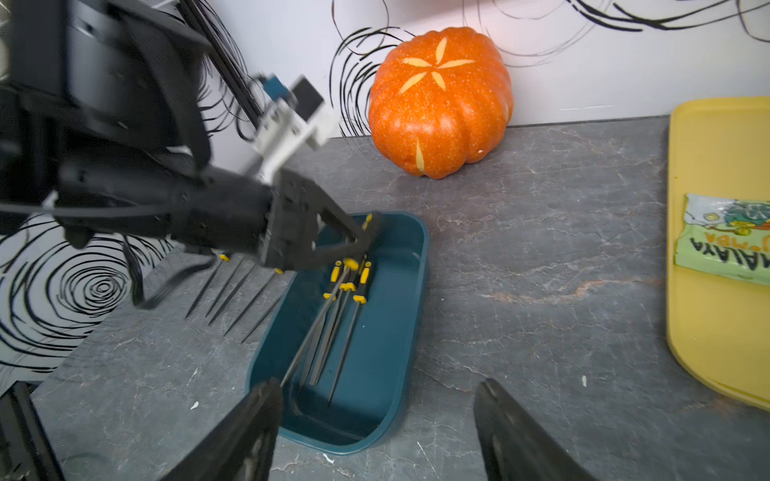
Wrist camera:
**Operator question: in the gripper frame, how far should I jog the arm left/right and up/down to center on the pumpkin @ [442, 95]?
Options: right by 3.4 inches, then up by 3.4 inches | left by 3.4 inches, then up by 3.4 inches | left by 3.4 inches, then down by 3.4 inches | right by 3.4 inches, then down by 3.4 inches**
right by 3.4 inches, then up by 3.4 inches

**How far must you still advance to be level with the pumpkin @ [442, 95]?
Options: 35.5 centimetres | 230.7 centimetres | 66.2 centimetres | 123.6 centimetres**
35.5 centimetres

